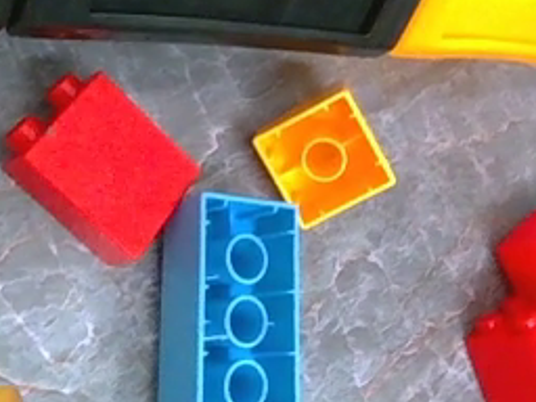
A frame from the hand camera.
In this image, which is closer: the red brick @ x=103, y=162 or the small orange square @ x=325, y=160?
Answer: red brick
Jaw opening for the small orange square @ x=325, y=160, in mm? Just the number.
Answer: 32
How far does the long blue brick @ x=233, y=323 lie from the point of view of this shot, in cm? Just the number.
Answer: 21.8
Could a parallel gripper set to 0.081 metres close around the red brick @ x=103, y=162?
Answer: yes
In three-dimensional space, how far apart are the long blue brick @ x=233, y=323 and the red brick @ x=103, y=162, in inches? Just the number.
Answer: 2.2
